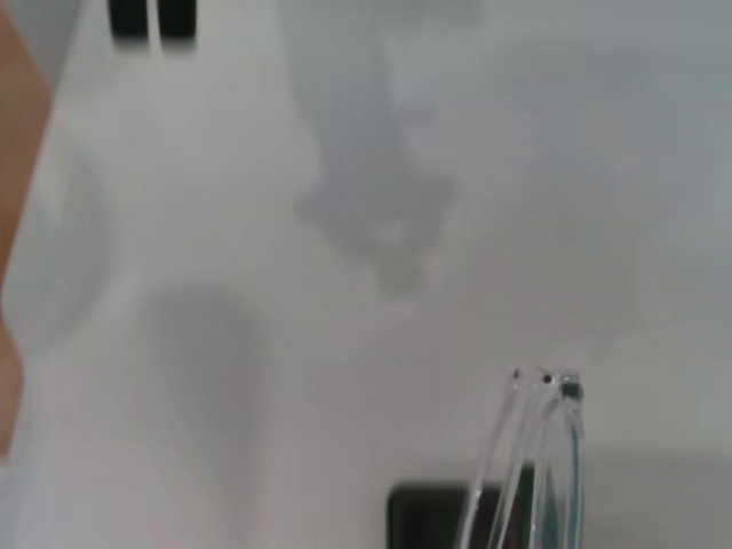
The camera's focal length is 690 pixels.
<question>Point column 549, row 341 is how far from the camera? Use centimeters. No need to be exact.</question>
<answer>about 41 centimeters</answer>
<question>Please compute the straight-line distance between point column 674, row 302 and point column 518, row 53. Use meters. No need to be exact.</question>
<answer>about 0.23 meters</answer>
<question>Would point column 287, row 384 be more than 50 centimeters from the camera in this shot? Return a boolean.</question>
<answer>false</answer>
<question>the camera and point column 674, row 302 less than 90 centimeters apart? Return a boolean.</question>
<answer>true</answer>
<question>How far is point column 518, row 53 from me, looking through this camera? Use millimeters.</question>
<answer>about 531 millimeters</answer>
